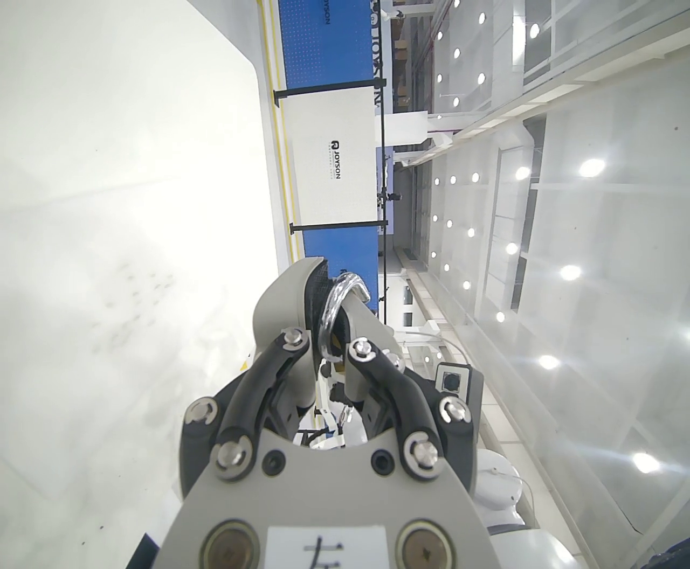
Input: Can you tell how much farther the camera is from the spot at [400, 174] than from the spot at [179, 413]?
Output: 10.68 meters.
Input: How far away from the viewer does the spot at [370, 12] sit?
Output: 2.27 meters.
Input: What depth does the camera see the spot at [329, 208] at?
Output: 3.13 meters.
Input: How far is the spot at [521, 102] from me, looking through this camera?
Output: 6.75 meters.
